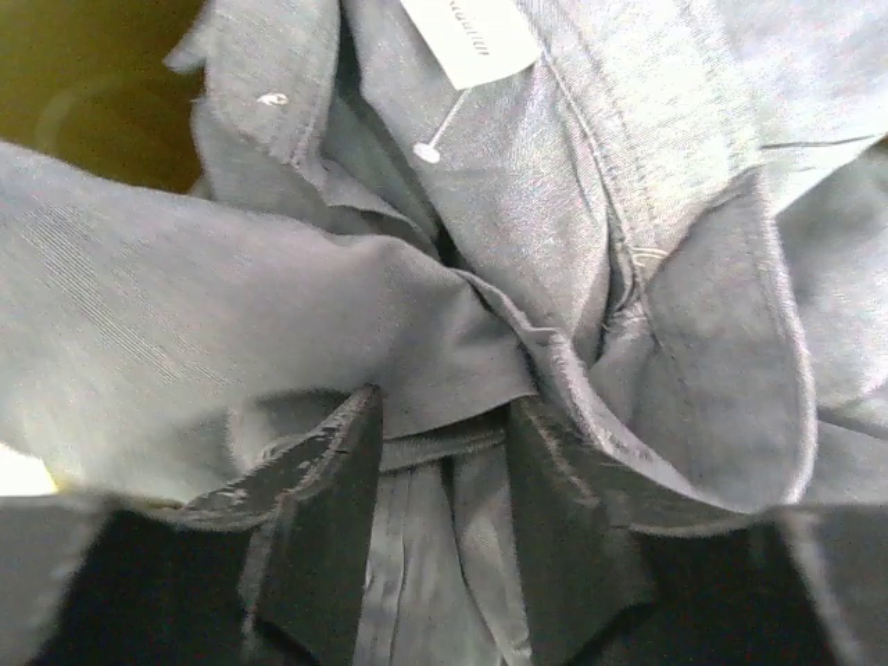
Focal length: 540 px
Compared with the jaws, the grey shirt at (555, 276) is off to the right.
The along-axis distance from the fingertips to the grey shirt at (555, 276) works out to 14 millimeters.
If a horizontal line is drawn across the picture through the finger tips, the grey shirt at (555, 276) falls above it.
